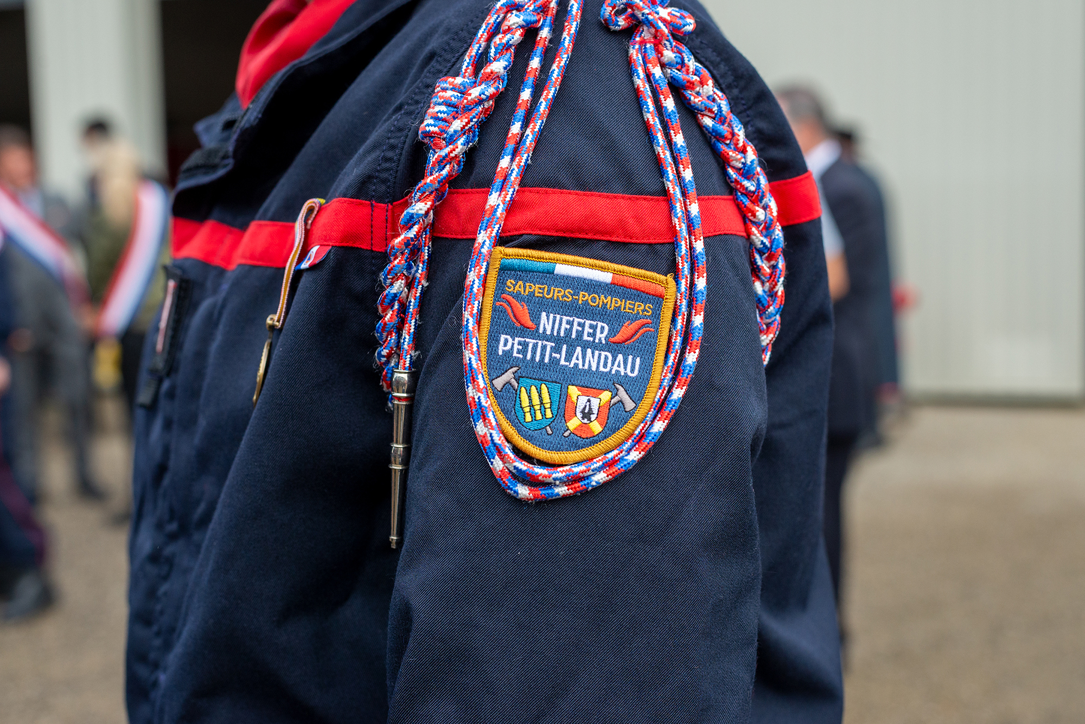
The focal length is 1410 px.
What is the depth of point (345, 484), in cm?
135.6
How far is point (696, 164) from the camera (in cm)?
126.0
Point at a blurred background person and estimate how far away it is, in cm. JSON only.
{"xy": [850, 298], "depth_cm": 417.5}
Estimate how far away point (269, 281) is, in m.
1.44
